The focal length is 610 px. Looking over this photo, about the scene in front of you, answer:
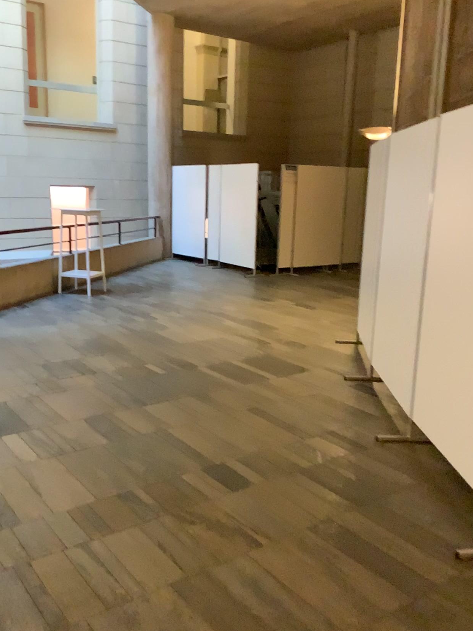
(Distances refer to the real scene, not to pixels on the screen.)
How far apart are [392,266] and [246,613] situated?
2723 millimetres

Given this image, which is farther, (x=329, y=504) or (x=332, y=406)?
(x=332, y=406)

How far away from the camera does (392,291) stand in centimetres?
427

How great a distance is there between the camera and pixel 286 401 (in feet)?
14.6

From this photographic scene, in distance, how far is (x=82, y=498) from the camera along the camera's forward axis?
297cm

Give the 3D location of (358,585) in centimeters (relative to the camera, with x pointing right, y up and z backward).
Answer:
(48, -106, -240)

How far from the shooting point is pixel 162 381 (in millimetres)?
4758

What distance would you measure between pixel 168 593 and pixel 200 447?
4.38 feet

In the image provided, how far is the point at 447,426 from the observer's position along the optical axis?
10.5ft

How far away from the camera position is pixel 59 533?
8.77ft

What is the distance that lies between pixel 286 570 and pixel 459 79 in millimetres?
2904

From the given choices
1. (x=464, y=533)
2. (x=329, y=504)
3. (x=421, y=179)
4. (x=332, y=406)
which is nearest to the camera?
(x=464, y=533)

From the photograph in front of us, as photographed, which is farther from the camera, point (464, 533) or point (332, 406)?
point (332, 406)

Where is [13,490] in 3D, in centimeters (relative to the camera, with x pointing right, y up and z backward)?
(-112, -88, -303)

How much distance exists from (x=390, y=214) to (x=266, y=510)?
8.00 feet

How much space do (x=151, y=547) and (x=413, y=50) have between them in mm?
3904

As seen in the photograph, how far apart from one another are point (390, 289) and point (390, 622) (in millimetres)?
2592

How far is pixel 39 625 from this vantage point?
83.2 inches

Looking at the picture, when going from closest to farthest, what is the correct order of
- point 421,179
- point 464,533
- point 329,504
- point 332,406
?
point 464,533 < point 329,504 < point 421,179 < point 332,406

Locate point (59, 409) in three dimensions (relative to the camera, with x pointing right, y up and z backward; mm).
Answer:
(-1214, -646, -4144)

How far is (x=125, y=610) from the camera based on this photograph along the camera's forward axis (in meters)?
2.20

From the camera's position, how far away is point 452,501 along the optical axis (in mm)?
3083

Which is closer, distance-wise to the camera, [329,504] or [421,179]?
[329,504]
